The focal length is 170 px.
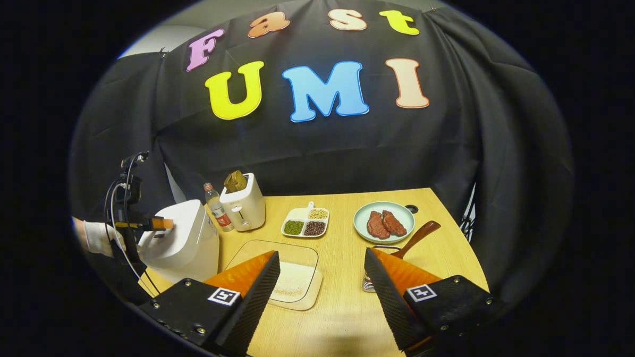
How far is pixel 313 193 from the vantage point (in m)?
0.858

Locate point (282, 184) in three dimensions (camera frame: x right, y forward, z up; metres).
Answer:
(-0.176, 0.849, -0.034)

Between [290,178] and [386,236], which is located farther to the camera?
[290,178]

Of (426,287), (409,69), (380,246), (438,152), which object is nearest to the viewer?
(426,287)

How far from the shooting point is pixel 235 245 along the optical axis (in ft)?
1.675

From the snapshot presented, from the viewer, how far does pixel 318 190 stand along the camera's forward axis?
84.9cm

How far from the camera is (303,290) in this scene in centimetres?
32.3

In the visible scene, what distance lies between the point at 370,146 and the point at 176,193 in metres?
1.201

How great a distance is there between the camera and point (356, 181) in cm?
81.2

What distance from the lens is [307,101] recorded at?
2.209 ft

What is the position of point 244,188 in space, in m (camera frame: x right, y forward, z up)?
(-0.264, 0.583, -0.039)

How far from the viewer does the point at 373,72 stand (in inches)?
23.36

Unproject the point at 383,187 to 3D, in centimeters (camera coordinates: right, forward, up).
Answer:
(32.8, 80.9, -5.2)

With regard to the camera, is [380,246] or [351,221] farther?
[351,221]

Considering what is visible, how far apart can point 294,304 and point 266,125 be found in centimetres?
76.5

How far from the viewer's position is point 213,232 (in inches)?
18.20

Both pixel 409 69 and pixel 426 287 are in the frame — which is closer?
pixel 426 287

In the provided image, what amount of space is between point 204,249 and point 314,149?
0.626 m

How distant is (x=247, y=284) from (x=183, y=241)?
371 millimetres

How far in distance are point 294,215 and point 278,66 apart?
738mm

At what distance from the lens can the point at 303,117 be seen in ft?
2.313

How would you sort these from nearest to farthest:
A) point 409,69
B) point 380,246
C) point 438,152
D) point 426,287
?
1. point 426,287
2. point 380,246
3. point 409,69
4. point 438,152

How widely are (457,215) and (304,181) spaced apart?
940 mm
